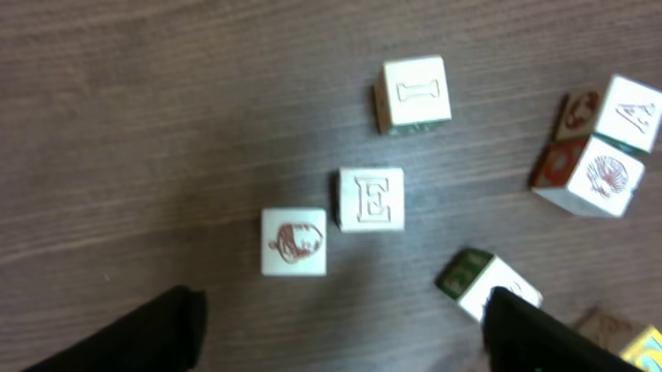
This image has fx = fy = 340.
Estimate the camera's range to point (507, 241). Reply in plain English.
191 mm or so.
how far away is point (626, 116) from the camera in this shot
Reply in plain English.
I'd say 165 mm.
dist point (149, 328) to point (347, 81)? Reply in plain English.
Estimated: 159 mm.
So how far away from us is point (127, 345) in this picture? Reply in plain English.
I'd estimate 64 mm.
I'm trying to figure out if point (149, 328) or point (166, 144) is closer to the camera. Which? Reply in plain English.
I'd say point (149, 328).
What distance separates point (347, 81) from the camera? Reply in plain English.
Roughly 192 mm.
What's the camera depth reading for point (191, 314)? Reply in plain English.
I'd say 89 mm.
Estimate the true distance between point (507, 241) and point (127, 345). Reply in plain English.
Around 188 mm, point to point.
